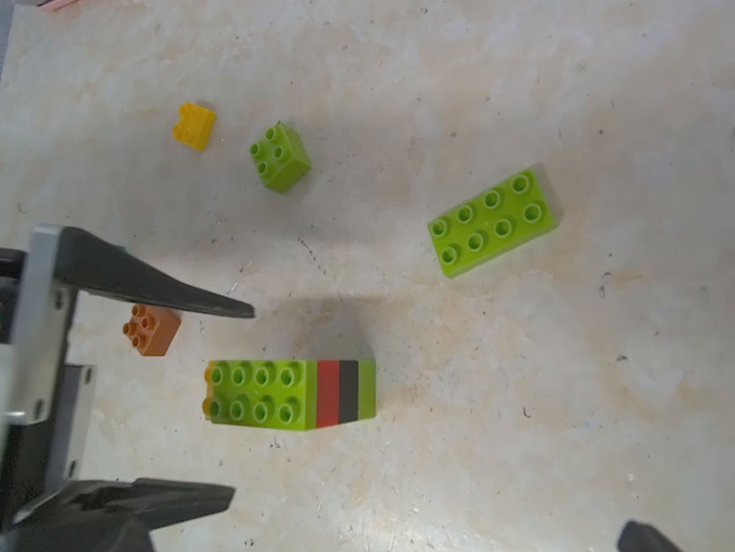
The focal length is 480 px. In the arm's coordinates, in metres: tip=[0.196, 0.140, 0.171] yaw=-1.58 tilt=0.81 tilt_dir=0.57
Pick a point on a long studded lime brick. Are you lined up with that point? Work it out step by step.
Long studded lime brick: at (500, 220)
Spot straight below the gripper: (560, 434)
Error right in the picture ≈ -0.021 m
Error up in the picture ≈ 0.099 m
Picture right, in the arm's axes = (cos(yaw), sin(yaw)) = (cos(-1.58), sin(-1.58)) = (-0.009, -1.000)
Picture up, in the arm's axes = (-sin(yaw), cos(yaw)) = (1.000, -0.009)
Move = error right × picture right + error up × picture up = -0.021 × (-0.009, -1.000) + 0.099 × (1.000, -0.009) = (0.099, 0.020) m
Goal = tip + move = (0.196, 0.140) + (0.099, 0.020) = (0.295, 0.160) m
Distance to move = √(0.099² + 0.020²) = 0.101 m
Lined up (within 0.02 m)? 0.101 ≥ 0.02, so no
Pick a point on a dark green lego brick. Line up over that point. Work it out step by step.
Dark green lego brick: at (260, 394)
Spot straight below the gripper: (560, 434)
Error right in the picture ≈ -0.129 m
Error up in the picture ≈ 0.016 m
Picture right, in the arm's axes = (cos(yaw), sin(yaw)) = (cos(-1.58), sin(-1.58)) = (-0.009, -1.000)
Picture up, in the arm's axes = (-sin(yaw), cos(yaw)) = (1.000, -0.009)
Move = error right × picture right + error up × picture up = -0.129 × (-0.009, -1.000) + 0.016 × (1.000, -0.009) = (0.017, 0.129) m
Goal = tip + move = (0.196, 0.140) + (0.017, 0.129) = (0.213, 0.269) m
Distance to move = √(0.017² + 0.129²) = 0.130 m
Lined up before moving (within 0.02 m)? 0.130 ≥ 0.02, so no
